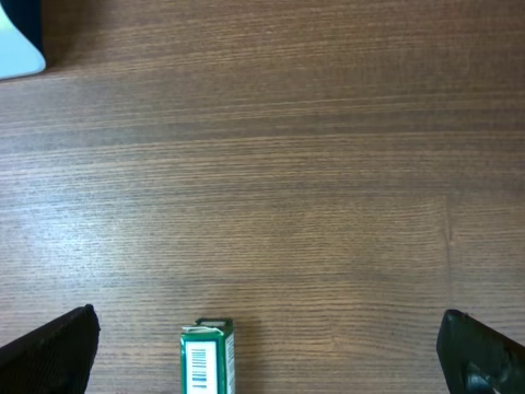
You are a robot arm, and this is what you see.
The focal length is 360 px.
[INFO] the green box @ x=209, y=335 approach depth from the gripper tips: 79 mm
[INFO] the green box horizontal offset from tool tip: left: 34 mm
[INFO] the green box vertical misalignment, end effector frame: down: 86 mm
